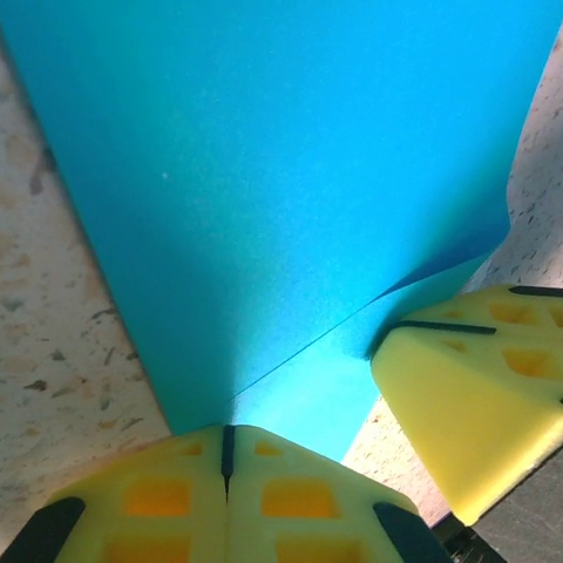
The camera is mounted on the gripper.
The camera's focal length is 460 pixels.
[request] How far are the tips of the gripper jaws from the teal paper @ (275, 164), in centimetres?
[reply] 5.9 centimetres
